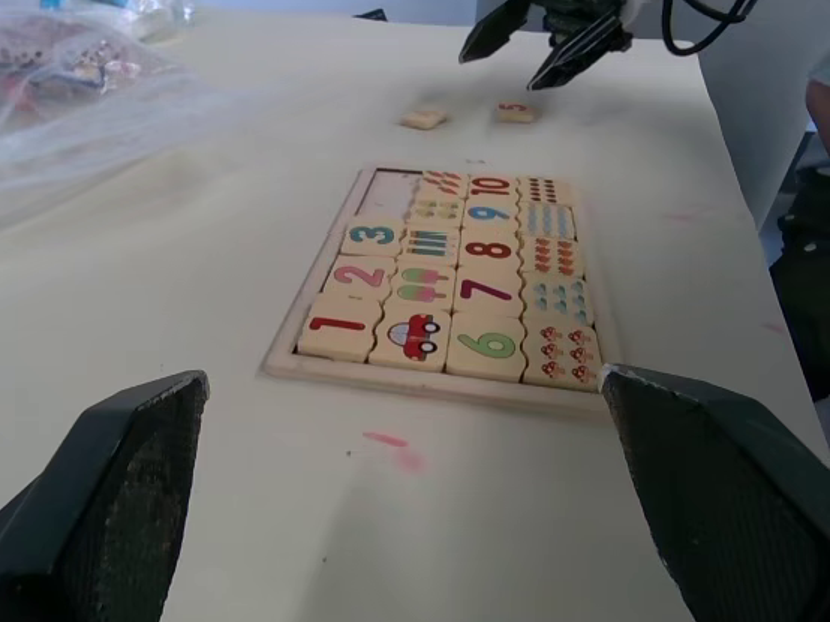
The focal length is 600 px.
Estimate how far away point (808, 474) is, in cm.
6.3
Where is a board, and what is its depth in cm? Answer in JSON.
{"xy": [481, 252], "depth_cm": 28.2}
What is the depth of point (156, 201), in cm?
33.5
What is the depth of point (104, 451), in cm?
6.7
